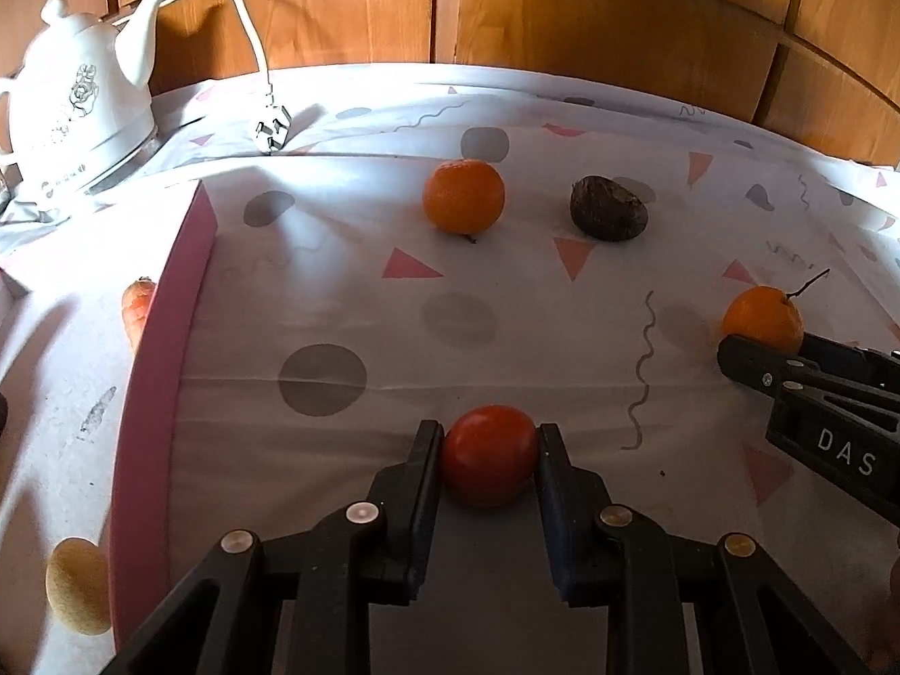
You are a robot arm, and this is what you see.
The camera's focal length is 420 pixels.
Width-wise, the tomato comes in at 2.5 cm.
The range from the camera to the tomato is 10.2 cm.
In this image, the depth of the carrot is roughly 12.0 cm.
